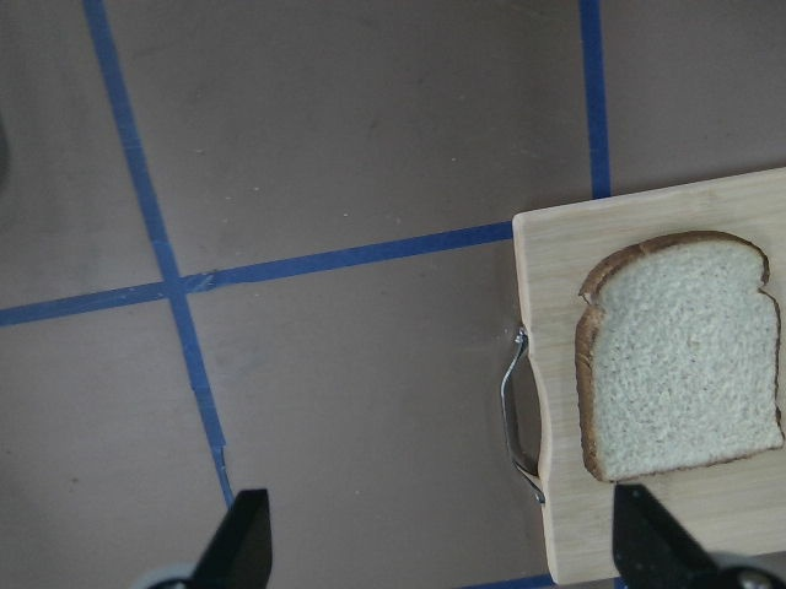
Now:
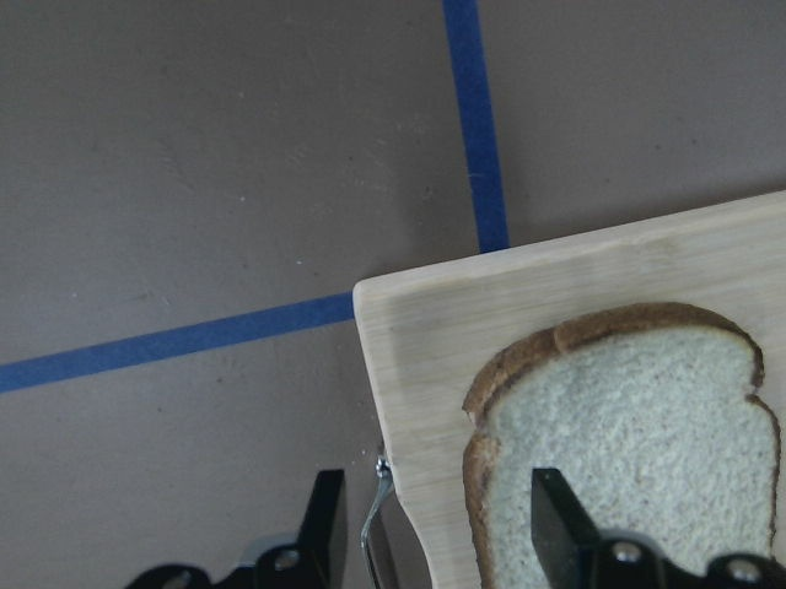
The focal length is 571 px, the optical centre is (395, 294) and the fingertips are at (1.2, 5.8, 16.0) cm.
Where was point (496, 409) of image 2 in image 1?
[604, 289]
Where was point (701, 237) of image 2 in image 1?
[732, 190]
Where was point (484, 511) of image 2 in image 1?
[591, 357]
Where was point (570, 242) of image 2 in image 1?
[650, 192]
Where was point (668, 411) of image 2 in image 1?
[709, 297]
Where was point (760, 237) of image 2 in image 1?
[768, 192]
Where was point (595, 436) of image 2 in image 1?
[662, 311]
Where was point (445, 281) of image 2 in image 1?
[575, 211]
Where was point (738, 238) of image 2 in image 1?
[754, 192]
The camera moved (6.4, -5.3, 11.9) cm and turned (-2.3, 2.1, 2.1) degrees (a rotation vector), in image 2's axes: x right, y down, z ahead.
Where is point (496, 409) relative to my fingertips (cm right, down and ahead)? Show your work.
Match in image 1: (604, 289)
Lens distortion: small
Without the rotation = (604, 289) rotated by (2.3, -2.1, -2.1) degrees = (580, 259)
Parallax in y = 259 - 409 = -150 px
Pixels from centre = 259 - 294 = -35 px
Depth = (focal length * move down - pixels from centre * move ahead) / parallax = (571 * (-5.3) - (-35) * 11.9) / (-150) = (-3026.3 - (-416.5)) / (-150) = -2609.8 / (-150) = 17.4 cm
Right of the camera = (x - centre x) * depth / focal length = (496 - 395) * 17.4 / 571 = 3.1 cm
Down from the camera = (y - centre y) * depth / focal length = (409 - 294) * 17.4 / 571 = 3.5 cm
Offset = (right, down, depth) - fingertips = (3.1, 3.5, 17.4) - (1.2, 5.8, 16.0) = (1.9, -2.3, 1.4) cm
Is that point where the fingertips would close? no
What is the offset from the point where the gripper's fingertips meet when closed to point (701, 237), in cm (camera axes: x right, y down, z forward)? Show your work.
Match in image 1: (732, 190)
Lens distortion: small
Without the rotation = (732, 190) rotated by (2.3, -2.1, -2.1) degrees = (703, 157)
Parallax in y = 157 - 237 = -80 px
Pixels from centre = 157 - 294 = -137 px
Depth = (focal length * move down - pixels from centre * move ahead) / parallax = (571 * (-5.3) - (-137) * 11.9) / (-80) = (-3026.3 - (-1630.3)) / (-80) = -1396 / (-80) = 17.4 cm
Right of the camera = (x - centre x) * depth / focal length = (701 - 395) * 17.4 / 571 = 9.3 cm
Down from the camera = (y - centre y) * depth / focal length = (237 - 294) * 17.4 / 571 = -1.7 cm
Offset = (right, down, depth) - fingertips = (9.3, -1.7, 17.4) - (1.2, 5.8, 16.0) = (8.1, -7.5, 1.4) cm
Is that point where the fingertips would close? no
